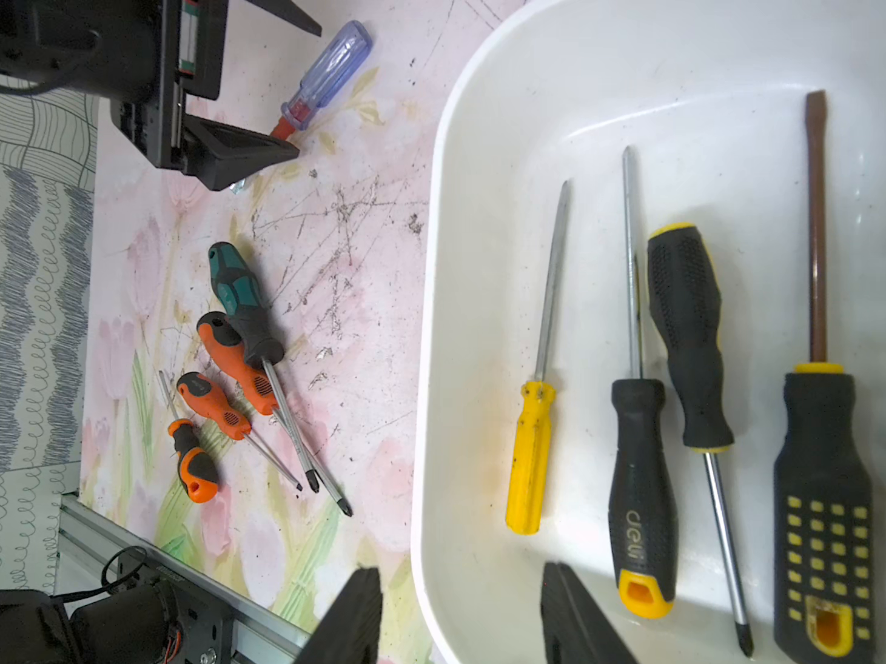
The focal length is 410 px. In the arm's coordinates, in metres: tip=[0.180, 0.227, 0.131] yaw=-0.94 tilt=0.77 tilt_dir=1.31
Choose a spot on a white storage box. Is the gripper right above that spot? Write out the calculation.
White storage box: at (447, 314)
Going straight down, the gripper lands at: (588, 494)
Offset right in the image ≈ -0.043 m
Offset up in the image ≈ 0.076 m
Image right, in the arm's axes = (cos(yaw), sin(yaw)) = (cos(-0.94), sin(-0.94)) = (0.590, -0.808)
Image up, in the arm's axes = (-sin(yaw), cos(yaw)) = (0.808, 0.590)
Move = offset right × image right + offset up × image up = -0.043 × (0.590, -0.808) + 0.076 × (0.808, 0.590) = (0.036, 0.080) m
Goal = tip + move = (0.180, 0.227) + (0.036, 0.080) = (0.216, 0.307) m
Length of the move = √(0.036² + 0.080²) = 0.088 m
Lined up (within 0.02 m)? 0.088 ≥ 0.02, so no
